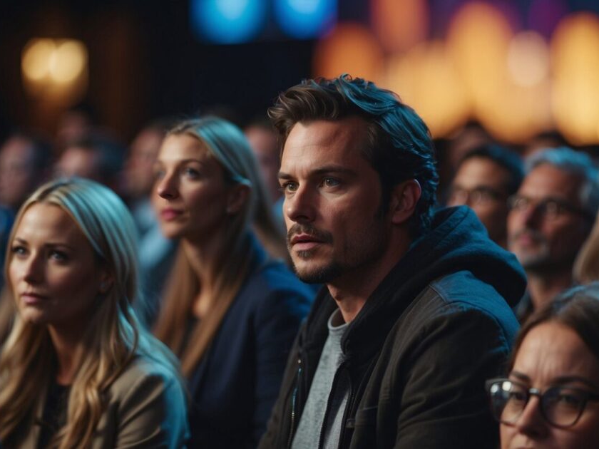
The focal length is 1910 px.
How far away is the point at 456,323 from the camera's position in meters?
4.24

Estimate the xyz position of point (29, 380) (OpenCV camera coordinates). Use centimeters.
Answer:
(-91, 53, 644)

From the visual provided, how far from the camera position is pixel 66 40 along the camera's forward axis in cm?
2282

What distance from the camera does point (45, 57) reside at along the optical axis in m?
22.9

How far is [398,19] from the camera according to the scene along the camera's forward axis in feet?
73.6

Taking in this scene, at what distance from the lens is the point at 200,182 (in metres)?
7.30

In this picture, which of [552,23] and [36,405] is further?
[552,23]

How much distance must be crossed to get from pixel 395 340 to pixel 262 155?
21.5 feet

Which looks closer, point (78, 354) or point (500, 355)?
point (500, 355)

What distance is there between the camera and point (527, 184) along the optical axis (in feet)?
27.5

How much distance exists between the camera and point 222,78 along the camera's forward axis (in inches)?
868

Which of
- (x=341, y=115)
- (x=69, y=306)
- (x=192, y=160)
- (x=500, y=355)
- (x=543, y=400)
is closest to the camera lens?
(x=543, y=400)

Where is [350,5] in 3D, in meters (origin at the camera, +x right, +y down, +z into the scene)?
(0.60, -2.57, 22.31)

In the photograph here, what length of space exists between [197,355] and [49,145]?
7739 mm

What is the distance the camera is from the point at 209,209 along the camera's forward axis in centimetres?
732

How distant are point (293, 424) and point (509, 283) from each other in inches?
29.4

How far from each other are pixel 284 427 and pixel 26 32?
1805 cm

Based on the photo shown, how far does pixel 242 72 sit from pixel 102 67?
6.70ft

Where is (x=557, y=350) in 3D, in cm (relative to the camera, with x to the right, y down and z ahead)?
(48, 23, 353)

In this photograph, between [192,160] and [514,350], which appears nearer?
[514,350]

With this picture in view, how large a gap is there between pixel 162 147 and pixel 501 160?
2.03 meters

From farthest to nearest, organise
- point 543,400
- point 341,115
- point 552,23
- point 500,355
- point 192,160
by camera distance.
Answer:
1. point 552,23
2. point 192,160
3. point 341,115
4. point 500,355
5. point 543,400

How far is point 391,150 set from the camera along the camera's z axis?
16.0ft
